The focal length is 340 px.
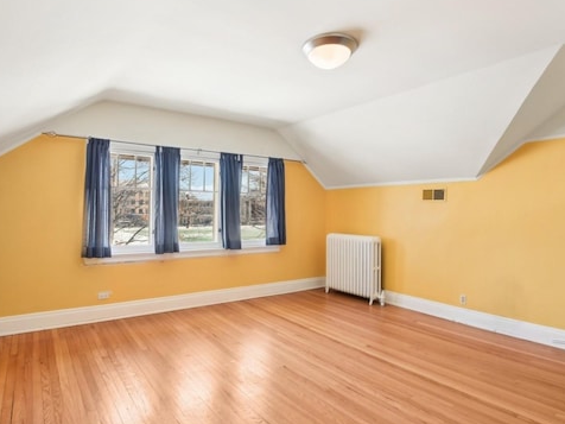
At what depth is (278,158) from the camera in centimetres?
527

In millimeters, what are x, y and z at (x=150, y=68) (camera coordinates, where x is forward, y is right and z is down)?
(2945, -1170, -1264)

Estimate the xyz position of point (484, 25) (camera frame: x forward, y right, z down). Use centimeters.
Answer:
(233, 134, -124)

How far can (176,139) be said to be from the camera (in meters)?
4.31

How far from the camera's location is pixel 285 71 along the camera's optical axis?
306cm

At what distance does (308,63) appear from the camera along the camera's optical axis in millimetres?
2887

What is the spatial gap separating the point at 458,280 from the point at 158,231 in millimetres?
3719

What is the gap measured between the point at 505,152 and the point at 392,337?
2322mm

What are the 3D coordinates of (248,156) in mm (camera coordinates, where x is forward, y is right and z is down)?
(5001, -511, -826)

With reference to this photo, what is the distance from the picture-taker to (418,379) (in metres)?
2.69

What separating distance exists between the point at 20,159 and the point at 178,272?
6.98ft

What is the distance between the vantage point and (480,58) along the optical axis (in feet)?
9.18

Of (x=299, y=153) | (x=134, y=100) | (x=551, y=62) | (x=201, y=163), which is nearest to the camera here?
(x=551, y=62)

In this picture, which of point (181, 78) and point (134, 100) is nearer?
point (181, 78)

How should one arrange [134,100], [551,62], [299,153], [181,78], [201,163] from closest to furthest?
[551,62]
[181,78]
[134,100]
[201,163]
[299,153]

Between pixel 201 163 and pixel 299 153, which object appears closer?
pixel 201 163

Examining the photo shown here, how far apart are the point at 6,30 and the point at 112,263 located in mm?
3026

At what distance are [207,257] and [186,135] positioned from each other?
5.39 ft

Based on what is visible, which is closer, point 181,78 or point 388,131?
point 181,78

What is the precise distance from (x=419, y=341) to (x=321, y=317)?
3.81 feet

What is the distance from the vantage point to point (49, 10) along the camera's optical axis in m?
1.33

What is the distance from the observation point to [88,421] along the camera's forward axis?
202 centimetres

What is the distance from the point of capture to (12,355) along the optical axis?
2.83 meters
